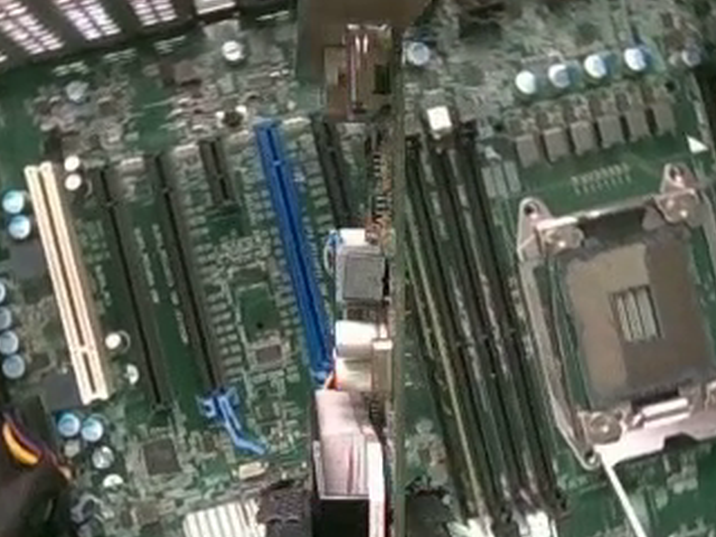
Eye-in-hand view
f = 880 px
From the camera, how far is the surface at 45,406?

~0.313 meters

So how far away from us is the surface at 202,34 in this picture?

~0.321 meters

What's the depth of the surface at 336,186 in this frame?

~0.317 meters

I'd like the distance from the camera to the surface at 636,164.

~0.334 meters

Length of the straight line joining the surface at 332,213 and the surface at 636,164?

~0.115 meters

